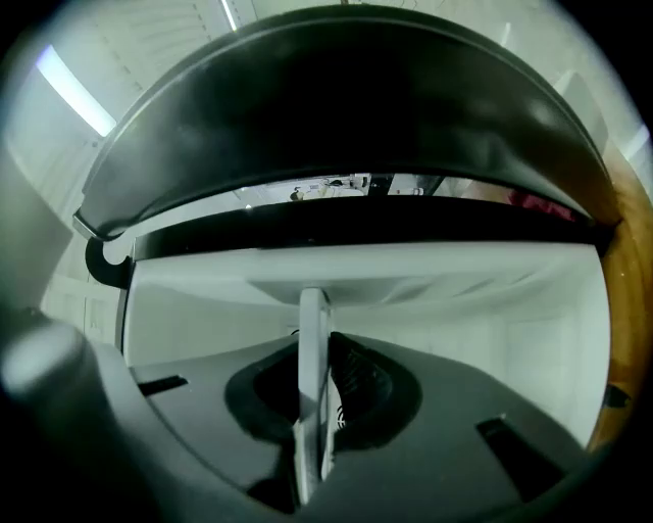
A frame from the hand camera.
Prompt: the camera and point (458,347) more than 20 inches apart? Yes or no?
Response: no

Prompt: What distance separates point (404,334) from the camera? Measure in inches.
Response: 8.9 inches

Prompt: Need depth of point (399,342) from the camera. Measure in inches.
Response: 8.8 inches

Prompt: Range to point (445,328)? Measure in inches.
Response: 8.5 inches

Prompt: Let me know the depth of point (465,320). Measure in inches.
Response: 8.3 inches

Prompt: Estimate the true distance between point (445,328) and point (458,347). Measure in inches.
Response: 1.7 inches

